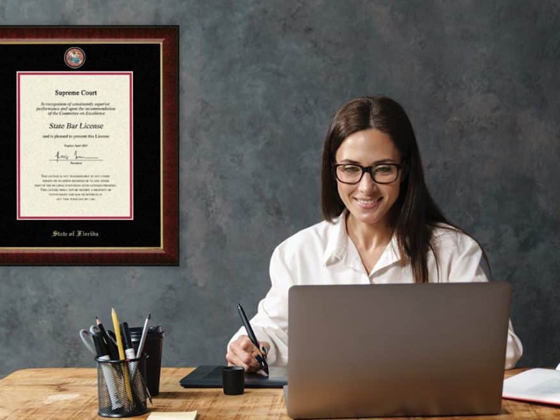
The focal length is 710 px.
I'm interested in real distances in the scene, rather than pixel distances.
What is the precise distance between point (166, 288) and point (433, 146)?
1285 millimetres

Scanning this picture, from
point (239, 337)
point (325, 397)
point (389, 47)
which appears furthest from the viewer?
point (389, 47)

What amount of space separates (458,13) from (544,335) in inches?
55.2

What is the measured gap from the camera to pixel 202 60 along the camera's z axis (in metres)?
3.02

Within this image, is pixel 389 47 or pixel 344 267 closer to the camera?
pixel 344 267

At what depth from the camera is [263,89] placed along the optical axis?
3.02 m

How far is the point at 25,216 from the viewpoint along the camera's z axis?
121 inches

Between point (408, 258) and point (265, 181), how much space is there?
3.19ft

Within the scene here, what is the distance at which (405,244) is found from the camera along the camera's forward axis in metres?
2.22

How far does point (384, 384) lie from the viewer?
1.29 metres

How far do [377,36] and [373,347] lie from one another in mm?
2010

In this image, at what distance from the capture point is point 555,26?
119 inches

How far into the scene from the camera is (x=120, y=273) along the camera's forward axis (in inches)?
120

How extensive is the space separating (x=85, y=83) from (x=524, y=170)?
1.90 meters

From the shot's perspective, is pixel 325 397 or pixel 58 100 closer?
pixel 325 397

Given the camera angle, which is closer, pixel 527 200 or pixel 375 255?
pixel 375 255

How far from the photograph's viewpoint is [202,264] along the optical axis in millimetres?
3041

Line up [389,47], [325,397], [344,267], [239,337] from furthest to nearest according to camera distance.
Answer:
[389,47], [344,267], [239,337], [325,397]

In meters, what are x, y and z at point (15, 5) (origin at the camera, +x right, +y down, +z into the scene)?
(-1.13, -0.87, 3.02)

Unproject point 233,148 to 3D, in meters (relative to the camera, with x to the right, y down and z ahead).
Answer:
(-0.20, -0.26, 3.03)

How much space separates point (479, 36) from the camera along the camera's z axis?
3015 millimetres

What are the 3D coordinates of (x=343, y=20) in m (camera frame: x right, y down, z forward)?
(0.27, -0.80, 3.01)

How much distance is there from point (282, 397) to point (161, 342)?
30cm
